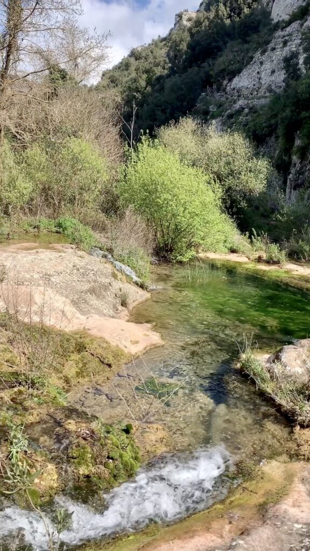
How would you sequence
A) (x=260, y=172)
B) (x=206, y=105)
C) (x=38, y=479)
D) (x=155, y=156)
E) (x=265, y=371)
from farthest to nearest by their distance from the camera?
(x=206, y=105), (x=260, y=172), (x=155, y=156), (x=265, y=371), (x=38, y=479)

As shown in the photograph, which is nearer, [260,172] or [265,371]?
[265,371]

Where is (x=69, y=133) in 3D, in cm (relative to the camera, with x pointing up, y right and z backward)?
(1041, -630, -3030)

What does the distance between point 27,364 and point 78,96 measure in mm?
30865

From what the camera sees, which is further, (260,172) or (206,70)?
(206,70)

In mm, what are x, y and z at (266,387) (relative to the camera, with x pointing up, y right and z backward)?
(-1873, 1864, -6922)

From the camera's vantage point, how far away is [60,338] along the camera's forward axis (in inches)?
293

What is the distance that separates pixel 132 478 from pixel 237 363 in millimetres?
4016

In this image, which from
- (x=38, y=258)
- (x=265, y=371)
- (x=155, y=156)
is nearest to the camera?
(x=265, y=371)

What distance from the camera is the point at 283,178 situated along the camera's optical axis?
34.6 m

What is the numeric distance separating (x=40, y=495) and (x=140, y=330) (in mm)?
5298

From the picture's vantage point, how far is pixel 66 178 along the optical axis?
20891mm

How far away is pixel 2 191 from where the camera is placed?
60.1 feet

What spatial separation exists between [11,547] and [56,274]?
748cm

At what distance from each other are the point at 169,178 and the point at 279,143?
2350cm

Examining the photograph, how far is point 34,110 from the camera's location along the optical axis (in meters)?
15.1

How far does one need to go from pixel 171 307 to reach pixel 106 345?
164 inches

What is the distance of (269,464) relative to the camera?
524 cm

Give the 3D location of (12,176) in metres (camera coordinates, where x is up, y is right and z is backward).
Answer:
(4.48, -6.48, -18.70)

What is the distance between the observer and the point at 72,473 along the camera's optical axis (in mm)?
4621

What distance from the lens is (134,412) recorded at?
6.12 meters

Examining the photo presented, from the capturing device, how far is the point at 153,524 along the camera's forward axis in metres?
4.23

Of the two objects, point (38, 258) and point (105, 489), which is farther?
point (38, 258)
